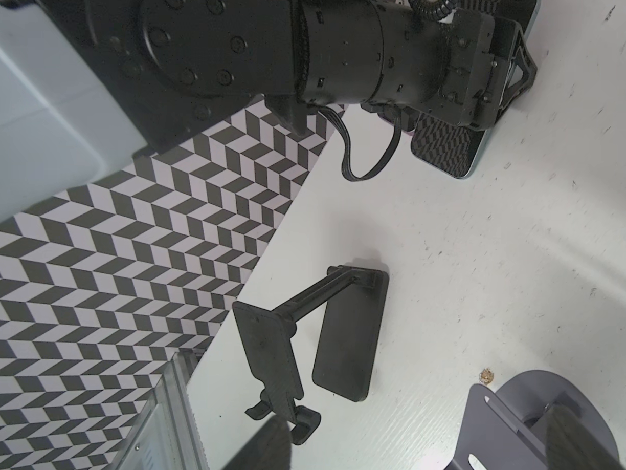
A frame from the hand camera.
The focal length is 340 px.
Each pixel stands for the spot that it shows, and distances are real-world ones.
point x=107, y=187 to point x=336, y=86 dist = 345 millimeters
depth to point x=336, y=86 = 195 millimeters
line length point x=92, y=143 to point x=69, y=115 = 10 millimeters
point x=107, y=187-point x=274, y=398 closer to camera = point x=274, y=398
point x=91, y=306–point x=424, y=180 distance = 440 millimeters
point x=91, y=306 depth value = 511 millimeters
